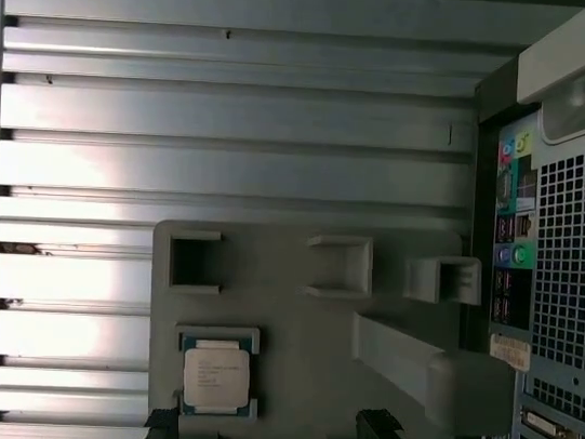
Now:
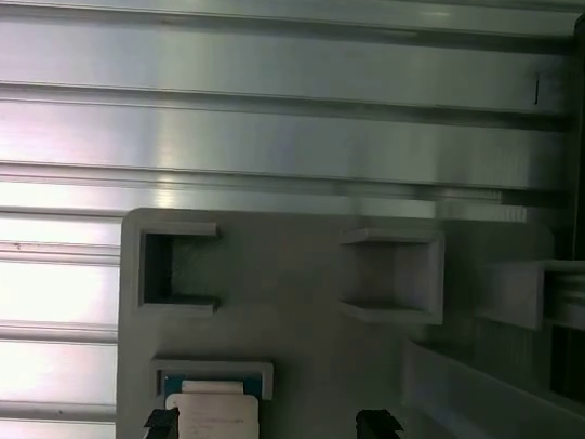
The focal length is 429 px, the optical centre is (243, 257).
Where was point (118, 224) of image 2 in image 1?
[150, 231]
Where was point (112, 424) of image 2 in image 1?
[146, 374]
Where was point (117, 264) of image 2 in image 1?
[150, 259]
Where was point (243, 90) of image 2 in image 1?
[239, 135]
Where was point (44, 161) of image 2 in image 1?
[96, 186]
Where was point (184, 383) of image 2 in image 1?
[197, 342]
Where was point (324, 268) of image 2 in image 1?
[296, 262]
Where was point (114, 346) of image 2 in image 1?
[147, 317]
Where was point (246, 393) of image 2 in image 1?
[240, 349]
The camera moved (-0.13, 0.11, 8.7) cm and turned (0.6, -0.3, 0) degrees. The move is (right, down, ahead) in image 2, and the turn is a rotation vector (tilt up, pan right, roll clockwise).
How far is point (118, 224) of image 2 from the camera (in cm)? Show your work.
Same point in image 1: (150, 231)
Lens distortion: small
Corrected for the turn = (150, 231) rotated by (-0.6, 0.3, 0) degrees = (152, 236)
Parallax in x = 152 - 118 = 34 px
Pixels from centre = 152 - 243 = -91 px
Depth = (focal length × move right - pixels from centre × move ahead) / parallax = (429 × (-0.13) - (-91) × 8.7) / 34 = (-55.77 - (-791.7)) / 34 = 735.93 / 34 = 21.6 cm
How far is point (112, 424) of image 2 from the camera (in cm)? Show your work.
Same point in image 1: (146, 374)
Lens distortion: small
Corrected for the turn = (146, 374) rotated by (-0.6, 0.3, 0) degrees = (148, 379)
Parallax in y = 379 - 424 = -45 px
Pixels from centre = 379 - 257 = 122 px
Depth = (focal length × move down - pixels from centre × move ahead) / parallax = (429 × 0.11 - 122 × 8.7) / (-45) = (47.19 - 1061.4) / (-45) = -1014.21 / (-45) = 22.5 cm
